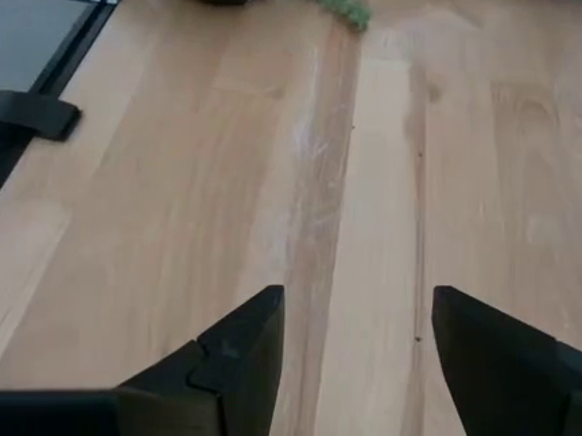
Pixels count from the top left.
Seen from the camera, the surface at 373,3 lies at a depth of 346 mm.
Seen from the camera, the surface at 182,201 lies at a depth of 242 mm.
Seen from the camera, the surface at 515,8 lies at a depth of 351 mm.
